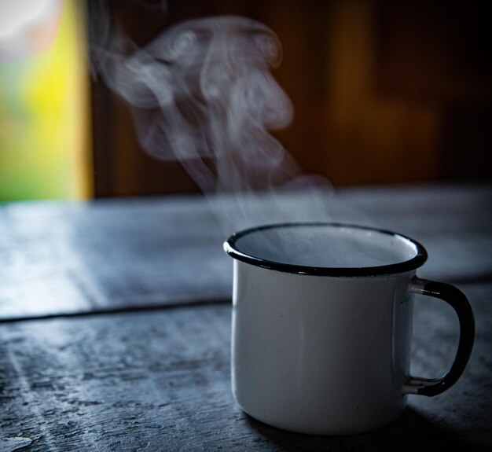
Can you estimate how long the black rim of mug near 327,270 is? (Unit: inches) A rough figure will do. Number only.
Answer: 3
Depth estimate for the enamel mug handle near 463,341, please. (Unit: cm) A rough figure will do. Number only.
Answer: 44
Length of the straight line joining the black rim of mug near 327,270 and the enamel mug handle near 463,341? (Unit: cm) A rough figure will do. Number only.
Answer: 7
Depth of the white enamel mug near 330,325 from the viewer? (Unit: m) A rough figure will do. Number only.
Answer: 0.43
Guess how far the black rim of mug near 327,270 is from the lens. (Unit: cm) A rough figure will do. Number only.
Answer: 42
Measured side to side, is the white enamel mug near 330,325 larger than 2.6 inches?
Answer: Yes
